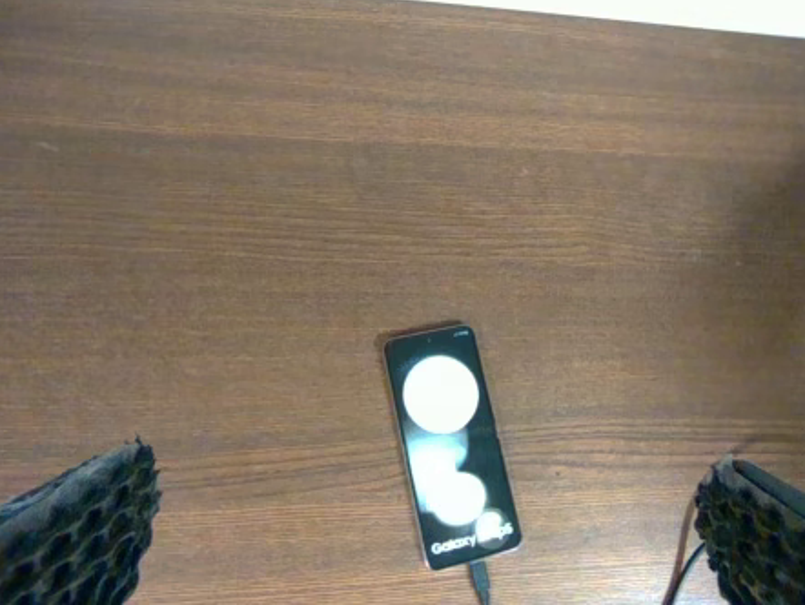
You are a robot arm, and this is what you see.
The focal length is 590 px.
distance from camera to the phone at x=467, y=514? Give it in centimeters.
42.2
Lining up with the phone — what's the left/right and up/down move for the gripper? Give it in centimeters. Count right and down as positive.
1.8, 26.6
